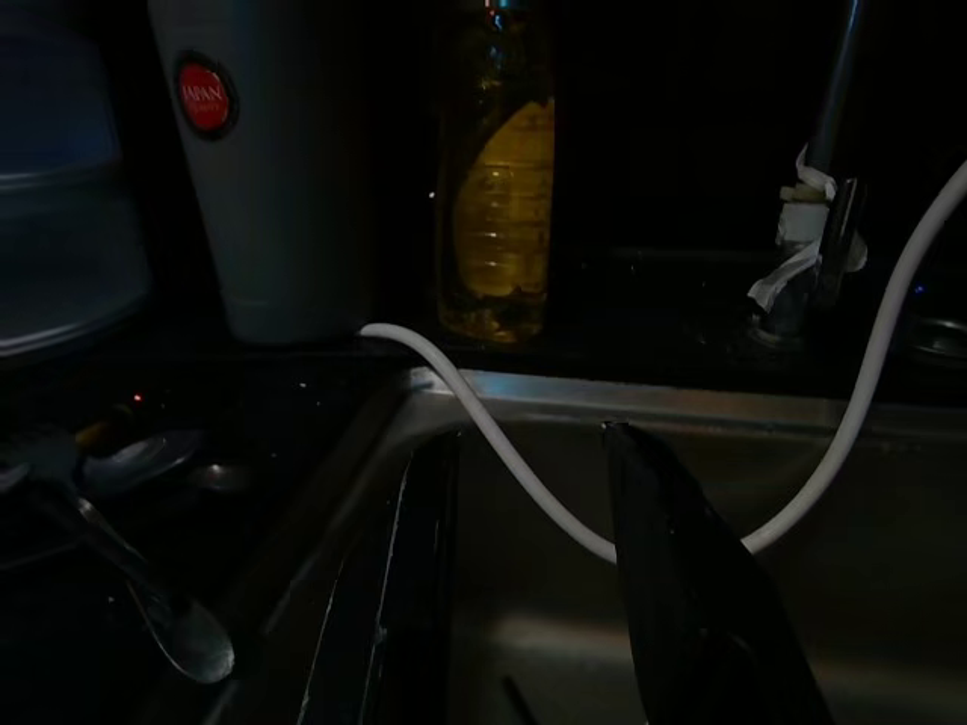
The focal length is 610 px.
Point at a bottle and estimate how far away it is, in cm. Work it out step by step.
Location: (494, 188)
Endpoints: (441, 167), (551, 173)
Apparent span = sqrt((551 - 441)**2 + (173 - 167)**2) = 110 px
True span ~ 7.7 cm
Distance from the camera = focal length * true span / apparent span = 610 * 7.7 / 110 = 42.7 cm
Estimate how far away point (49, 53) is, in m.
0.377
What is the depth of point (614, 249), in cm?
47.0
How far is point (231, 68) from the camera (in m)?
0.338
